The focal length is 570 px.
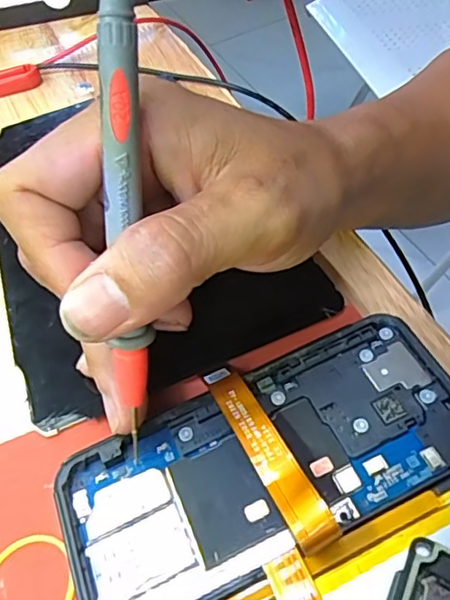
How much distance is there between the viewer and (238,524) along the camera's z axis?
170 mm

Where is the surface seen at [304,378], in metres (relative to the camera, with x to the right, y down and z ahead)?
(0.026, 0.025, 0.193)

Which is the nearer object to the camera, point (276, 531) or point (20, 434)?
point (276, 531)

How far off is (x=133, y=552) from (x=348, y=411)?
0.246 feet

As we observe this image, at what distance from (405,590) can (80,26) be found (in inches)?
15.49

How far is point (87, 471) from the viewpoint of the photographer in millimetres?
184

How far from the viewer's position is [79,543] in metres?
0.172

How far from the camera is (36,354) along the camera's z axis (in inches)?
8.43

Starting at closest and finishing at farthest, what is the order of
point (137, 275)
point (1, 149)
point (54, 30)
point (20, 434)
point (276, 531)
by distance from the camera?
point (137, 275) < point (276, 531) < point (20, 434) < point (1, 149) < point (54, 30)

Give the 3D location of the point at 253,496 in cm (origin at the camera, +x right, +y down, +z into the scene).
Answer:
(0.8, 5.5, 17.4)

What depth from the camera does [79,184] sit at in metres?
0.150

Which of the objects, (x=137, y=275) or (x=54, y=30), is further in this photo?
(x=54, y=30)

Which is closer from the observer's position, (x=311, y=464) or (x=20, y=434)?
(x=311, y=464)

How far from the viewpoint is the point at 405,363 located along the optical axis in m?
0.192

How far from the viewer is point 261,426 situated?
0.176 m

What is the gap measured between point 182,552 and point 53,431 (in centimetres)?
5.9

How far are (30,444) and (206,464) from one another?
2.40 inches

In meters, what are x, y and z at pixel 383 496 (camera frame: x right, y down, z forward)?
(0.044, 0.054, 0.171)

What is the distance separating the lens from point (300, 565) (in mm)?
162

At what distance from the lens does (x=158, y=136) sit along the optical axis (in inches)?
5.91

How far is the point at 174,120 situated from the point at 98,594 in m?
0.129

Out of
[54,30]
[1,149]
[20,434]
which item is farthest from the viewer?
[54,30]
